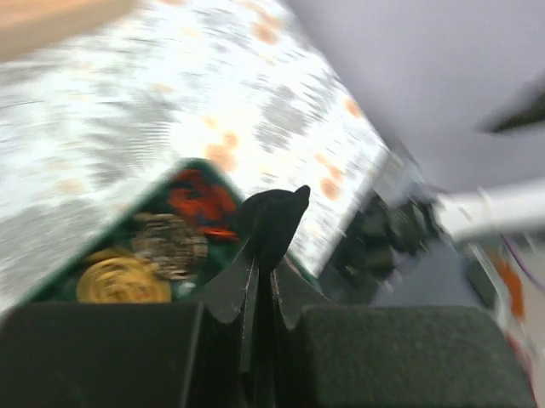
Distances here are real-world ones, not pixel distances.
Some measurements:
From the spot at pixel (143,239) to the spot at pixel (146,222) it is 17 mm.
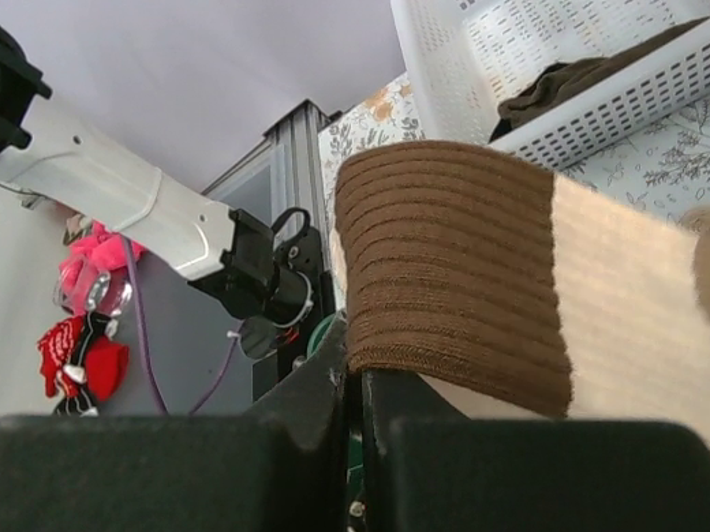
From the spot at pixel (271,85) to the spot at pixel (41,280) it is 2136 mm.
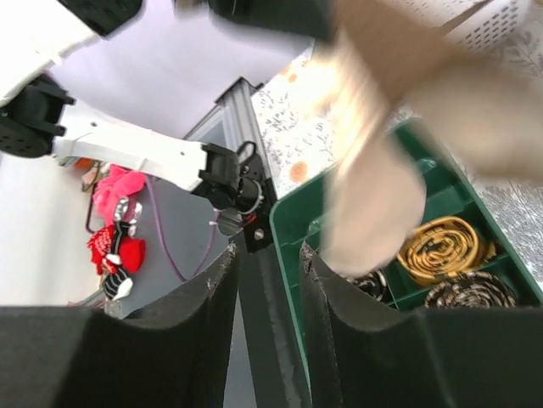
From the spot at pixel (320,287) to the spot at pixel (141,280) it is 781 mm.
